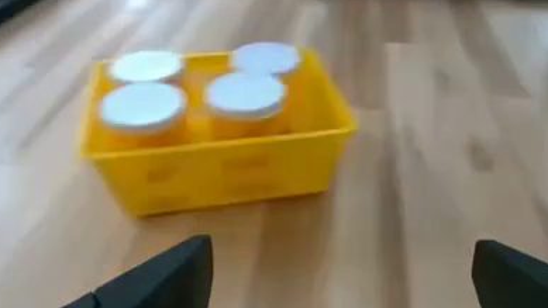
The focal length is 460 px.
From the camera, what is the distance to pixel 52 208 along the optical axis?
0.30 m

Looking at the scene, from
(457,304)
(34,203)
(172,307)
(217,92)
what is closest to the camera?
(172,307)

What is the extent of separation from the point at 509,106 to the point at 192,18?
36.4 centimetres

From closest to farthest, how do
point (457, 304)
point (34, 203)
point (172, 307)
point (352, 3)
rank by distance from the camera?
point (172, 307) → point (457, 304) → point (34, 203) → point (352, 3)

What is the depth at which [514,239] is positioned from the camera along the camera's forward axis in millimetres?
274

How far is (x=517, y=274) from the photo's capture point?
83mm

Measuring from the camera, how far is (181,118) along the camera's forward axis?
262 mm

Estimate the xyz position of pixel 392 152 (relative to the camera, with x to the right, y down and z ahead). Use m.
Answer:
(0.092, -0.001, 0.348)

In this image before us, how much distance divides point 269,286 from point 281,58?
15.2 cm

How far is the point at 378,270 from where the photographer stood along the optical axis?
10.12 inches

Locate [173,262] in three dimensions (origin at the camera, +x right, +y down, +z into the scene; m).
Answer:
(-0.019, 0.021, 0.090)

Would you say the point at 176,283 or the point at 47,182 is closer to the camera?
the point at 176,283

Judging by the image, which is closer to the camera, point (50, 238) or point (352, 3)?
point (50, 238)

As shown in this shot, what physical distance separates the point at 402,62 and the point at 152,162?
0.31 meters

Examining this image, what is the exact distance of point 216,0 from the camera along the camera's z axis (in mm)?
607

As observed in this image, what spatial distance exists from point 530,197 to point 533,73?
20.6 cm

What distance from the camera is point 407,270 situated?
0.26m

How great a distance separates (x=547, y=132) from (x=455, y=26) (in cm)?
23.3

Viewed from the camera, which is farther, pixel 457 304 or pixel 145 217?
pixel 145 217

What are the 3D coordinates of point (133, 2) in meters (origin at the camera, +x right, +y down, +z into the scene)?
(-0.176, -0.190, 0.600)

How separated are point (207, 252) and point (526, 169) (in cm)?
30.8

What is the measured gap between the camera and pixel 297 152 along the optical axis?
0.27m

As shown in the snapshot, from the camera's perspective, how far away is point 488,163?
336 millimetres
